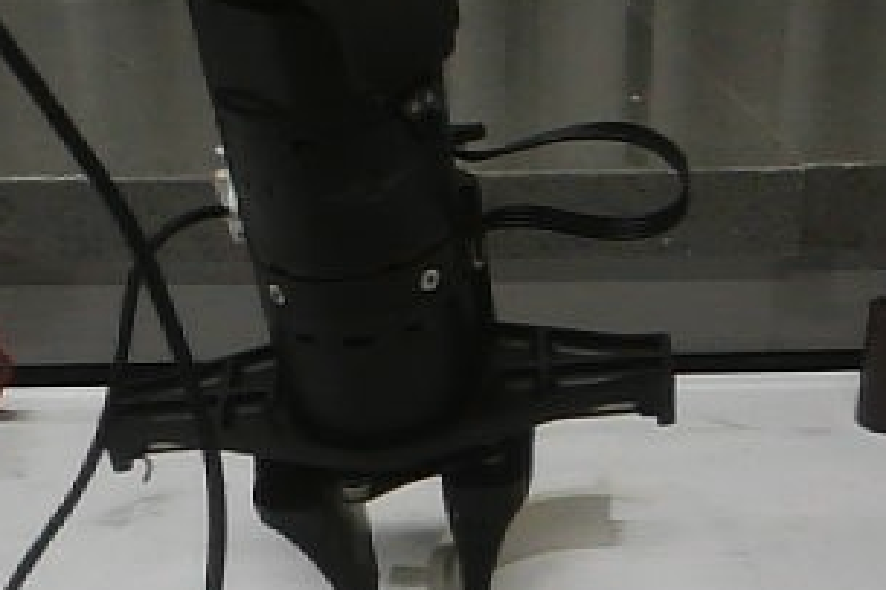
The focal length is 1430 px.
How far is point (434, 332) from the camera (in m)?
0.370
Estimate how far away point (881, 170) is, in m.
0.622
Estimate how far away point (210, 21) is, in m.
0.322
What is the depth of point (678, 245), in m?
0.623
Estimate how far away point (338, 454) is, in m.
0.385
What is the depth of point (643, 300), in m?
0.655
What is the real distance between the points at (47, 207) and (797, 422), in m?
0.335
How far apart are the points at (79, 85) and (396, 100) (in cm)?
100.7
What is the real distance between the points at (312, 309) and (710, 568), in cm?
19.8
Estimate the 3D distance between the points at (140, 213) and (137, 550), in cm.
17.7
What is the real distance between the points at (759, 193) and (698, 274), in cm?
4.8
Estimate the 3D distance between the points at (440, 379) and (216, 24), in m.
0.107
